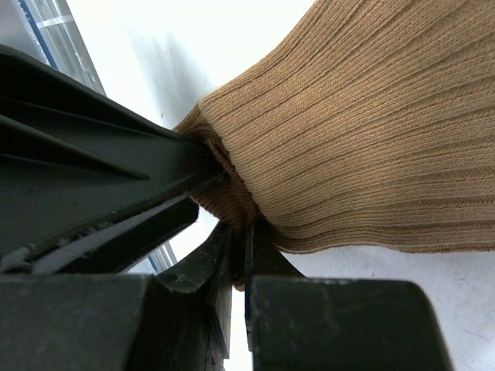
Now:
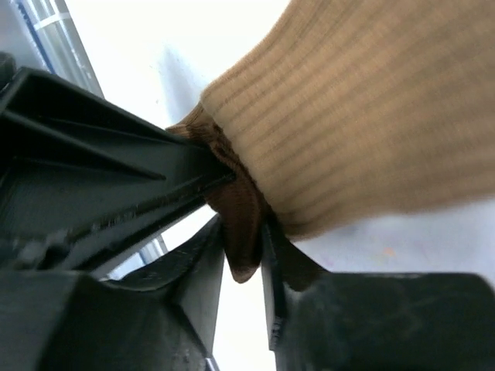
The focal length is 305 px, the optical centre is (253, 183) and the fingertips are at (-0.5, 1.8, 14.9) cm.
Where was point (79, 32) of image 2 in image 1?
[81, 35]
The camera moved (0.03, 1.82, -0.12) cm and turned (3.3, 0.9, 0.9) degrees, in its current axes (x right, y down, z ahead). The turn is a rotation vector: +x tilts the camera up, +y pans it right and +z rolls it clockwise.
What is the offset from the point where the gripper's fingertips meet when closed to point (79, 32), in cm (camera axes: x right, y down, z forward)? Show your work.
In image 1: (81, 35)
Lens distortion: small
With the camera's turn undone = (81, 35) rotated by (-3.3, -0.9, -0.9) degrees = (77, 58)
Parallax in y = 58 - 32 = 26 px
Pixels from centre = 58 - 183 = -125 px
Depth = (focal length · move down - pixels from centre · move ahead) / parallax = (305 · 1.82 - (-125) · (-0.12)) / 26 = (555.1 - 15) / 26 = 540.1 / 26 = 20.8 cm
Right of the camera ≈ -12.1 cm
Down from the camera ≈ -10.5 cm
Offset = (right, down, depth) - fingertips = (-12.1, -10.5, 20.8) - (-0.5, 1.8, 14.9) = (-11.6, -12.3, 5.9) cm
If I closed now, would that point be between the fingertips? no
